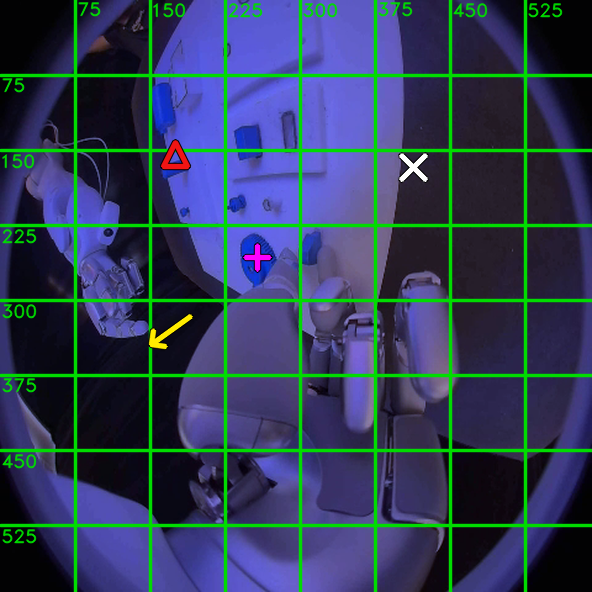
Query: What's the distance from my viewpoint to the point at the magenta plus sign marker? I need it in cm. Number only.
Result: 19.9
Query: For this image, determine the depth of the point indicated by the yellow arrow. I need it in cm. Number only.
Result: 69.0
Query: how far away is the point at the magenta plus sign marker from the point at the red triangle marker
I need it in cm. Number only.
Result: 23.3
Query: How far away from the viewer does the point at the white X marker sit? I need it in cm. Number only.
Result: 8.4
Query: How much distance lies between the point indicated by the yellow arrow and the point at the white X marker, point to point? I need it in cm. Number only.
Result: 109.9
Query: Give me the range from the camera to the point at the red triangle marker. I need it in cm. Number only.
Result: 20.9
